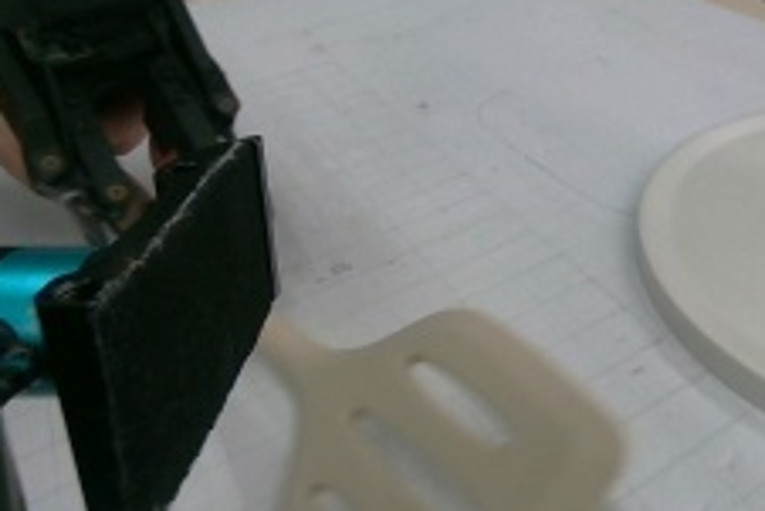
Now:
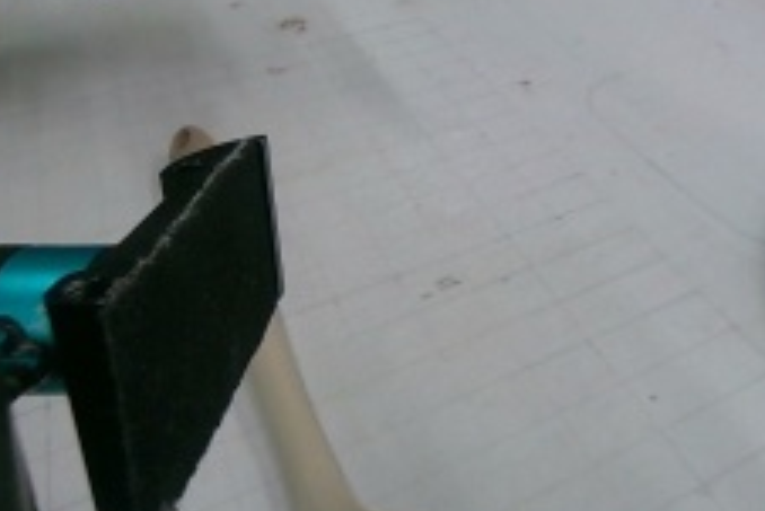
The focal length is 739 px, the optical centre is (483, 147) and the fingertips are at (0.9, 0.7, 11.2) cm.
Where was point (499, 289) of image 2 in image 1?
[386, 269]
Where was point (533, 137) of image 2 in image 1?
[425, 147]
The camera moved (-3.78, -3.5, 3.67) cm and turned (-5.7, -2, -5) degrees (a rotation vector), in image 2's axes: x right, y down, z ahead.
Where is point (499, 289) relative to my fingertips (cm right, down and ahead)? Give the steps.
Same point in image 1: (386, 269)
Lens distortion: small
Without the rotation = (386, 269) rotated by (5.7, 2, 5) degrees = (406, 187)
Parallax in y = 187 - 289 = -102 px
Pixels from centre = 187 - 147 = 40 px
Depth = (focal length * move down - pixels from centre * move ahead) / parallax = (739 * (-3.5) - 40 * 3.67) / (-102) = (-2586.5 - 146.8) / (-102) = -2733.3 / (-102) = 26.8 cm
Right of the camera = (x - centre x) * depth / focal length = (499 - 483) * 26.8 / 739 = 0.6 cm
Down from the camera = (y - centre y) * depth / focal length = (289 - 147) * 26.8 / 739 = 5.1 cm
From the fingertips = (right, down, depth) - fingertips = (0.6, 5.1, 26.8) - (0.9, 0.7, 11.2) = (-0.3, 4.4, 15.6) cm
If I closed now, would that point be between the fingertips? no
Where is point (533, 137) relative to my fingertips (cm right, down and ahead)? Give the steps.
Same point in image 1: (425, 147)
Lens distortion: small
Without the rotation = (425, 147) rotated by (5.7, 2, 5) degrees = (454, 69)
Parallax in x = 454 - 533 = -79 px
Pixels from centre = 454 - 483 = -29 px
Depth = (focal length * move right - pixels from centre * move ahead) / parallax = (739 * (-3.78) - (-29) * 3.67) / (-79) = (-2793.42 - (-106.43)) / (-79) = -2686.99 / (-79) = 34.0 cm
Right of the camera = (x - centre x) * depth / focal length = (533 - 483) * 34.0 / 739 = 2.3 cm
Down from the camera = (y - centre y) * depth / focal length = (137 - 147) * 34.0 / 739 = -0.5 cm
From the fingertips = (right, down, depth) - fingertips = (2.3, -0.5, 34.0) - (0.9, 0.7, 11.2) = (1.4, -1.2, 22.8) cm
If I closed now, would that point be between the fingertips? no
